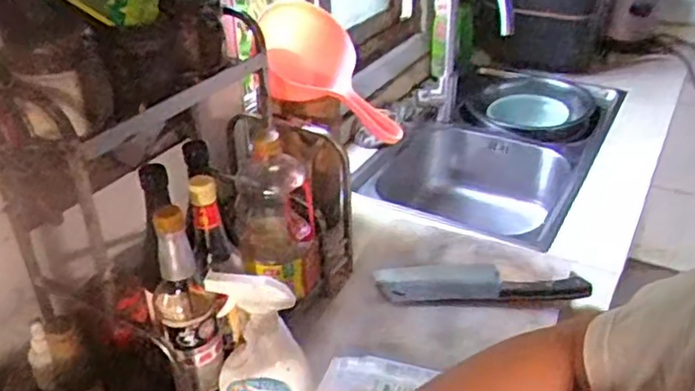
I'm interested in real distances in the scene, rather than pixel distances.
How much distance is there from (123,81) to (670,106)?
4.868 feet

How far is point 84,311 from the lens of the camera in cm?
71.0

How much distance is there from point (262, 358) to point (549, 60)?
176.2 centimetres

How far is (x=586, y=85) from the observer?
1614mm

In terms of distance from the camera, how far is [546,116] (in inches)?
60.93

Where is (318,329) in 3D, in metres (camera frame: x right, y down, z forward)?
(-0.037, 0.171, 0.820)

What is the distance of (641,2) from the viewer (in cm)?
222.7

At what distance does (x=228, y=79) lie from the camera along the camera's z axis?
0.76 metres

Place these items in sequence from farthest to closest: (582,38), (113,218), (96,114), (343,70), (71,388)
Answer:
(582,38) > (343,70) > (113,218) > (71,388) > (96,114)

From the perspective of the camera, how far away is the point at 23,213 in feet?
2.25

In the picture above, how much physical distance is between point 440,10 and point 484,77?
197 mm

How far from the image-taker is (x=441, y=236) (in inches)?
40.57

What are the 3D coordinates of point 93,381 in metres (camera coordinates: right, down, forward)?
(-0.281, 0.206, 0.711)

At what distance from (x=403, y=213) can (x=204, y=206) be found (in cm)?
47.0

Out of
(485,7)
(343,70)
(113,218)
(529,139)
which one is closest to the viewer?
(113,218)

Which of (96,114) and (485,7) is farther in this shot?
(485,7)

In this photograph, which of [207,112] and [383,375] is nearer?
[383,375]

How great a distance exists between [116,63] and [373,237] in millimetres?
521

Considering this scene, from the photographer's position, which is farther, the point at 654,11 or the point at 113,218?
the point at 654,11

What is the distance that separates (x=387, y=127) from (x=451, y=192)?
606 mm

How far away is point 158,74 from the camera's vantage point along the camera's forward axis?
679 mm

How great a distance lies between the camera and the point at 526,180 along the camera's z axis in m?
1.40

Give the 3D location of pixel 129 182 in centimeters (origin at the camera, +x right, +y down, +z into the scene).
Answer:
(-27.7, -1.6, 81.8)
